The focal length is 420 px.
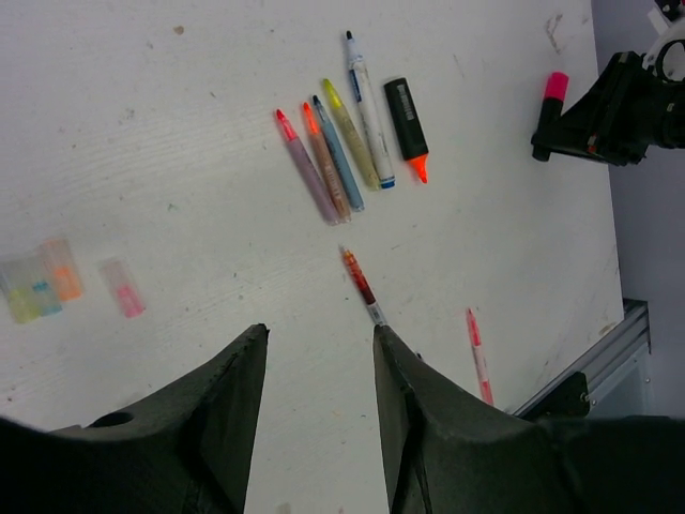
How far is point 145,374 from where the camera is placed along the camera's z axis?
0.30 metres

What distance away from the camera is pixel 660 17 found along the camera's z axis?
39.4 centimetres

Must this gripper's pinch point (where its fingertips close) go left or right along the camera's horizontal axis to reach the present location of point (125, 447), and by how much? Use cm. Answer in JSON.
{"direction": "left", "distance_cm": 2.1}

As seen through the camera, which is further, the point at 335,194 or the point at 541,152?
the point at 541,152

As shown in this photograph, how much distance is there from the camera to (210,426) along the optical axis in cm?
7.9

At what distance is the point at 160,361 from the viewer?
308 millimetres

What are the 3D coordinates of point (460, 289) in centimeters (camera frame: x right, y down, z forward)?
(12.4, 3.3, 46.5)

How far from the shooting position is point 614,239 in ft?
2.06

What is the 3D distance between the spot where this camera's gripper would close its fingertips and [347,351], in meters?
0.25

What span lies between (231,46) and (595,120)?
360mm

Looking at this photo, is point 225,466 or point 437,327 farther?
point 437,327

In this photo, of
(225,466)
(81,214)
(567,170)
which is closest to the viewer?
(225,466)

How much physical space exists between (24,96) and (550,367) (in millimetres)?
625

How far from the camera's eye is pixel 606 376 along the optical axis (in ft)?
2.11

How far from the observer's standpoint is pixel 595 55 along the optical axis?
0.56 meters

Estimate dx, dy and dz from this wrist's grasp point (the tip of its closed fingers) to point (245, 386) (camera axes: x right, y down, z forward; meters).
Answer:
(-0.019, 0.008, -0.039)

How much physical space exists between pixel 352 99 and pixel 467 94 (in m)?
0.14

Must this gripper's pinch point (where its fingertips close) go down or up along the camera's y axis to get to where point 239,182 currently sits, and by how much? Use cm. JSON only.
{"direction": "up", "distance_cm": 8.5}

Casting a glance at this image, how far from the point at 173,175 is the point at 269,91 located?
0.331ft

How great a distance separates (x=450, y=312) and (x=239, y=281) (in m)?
0.24

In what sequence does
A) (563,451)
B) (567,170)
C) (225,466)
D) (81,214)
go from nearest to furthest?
(563,451)
(225,466)
(81,214)
(567,170)

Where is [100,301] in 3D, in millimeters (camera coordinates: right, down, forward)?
(-171, 28, 284)

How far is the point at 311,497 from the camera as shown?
0.39 m

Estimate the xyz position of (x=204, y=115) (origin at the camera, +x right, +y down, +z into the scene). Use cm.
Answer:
(-10.7, -10.7, 30.7)

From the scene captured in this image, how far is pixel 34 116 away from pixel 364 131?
24.4 cm

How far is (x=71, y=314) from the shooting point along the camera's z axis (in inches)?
10.86

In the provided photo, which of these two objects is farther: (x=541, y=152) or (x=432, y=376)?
(x=541, y=152)
